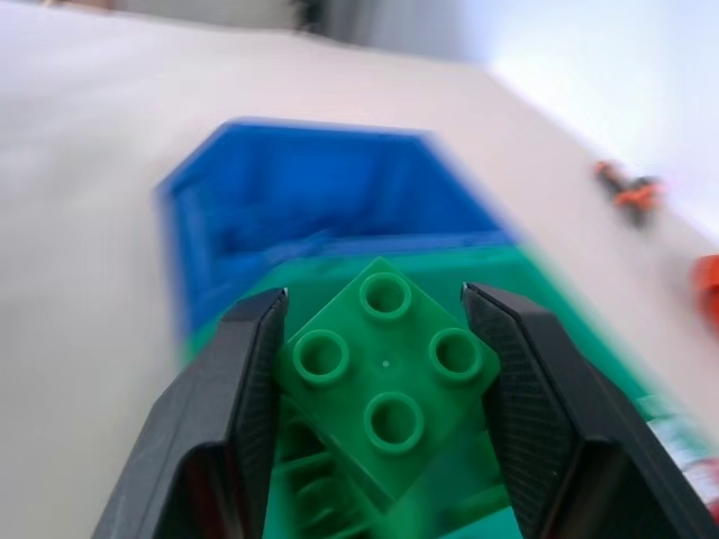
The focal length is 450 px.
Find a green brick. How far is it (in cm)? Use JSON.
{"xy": [383, 371], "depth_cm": 7.7}
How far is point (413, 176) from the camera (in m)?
0.322
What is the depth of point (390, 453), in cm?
7.1
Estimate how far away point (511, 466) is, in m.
0.073
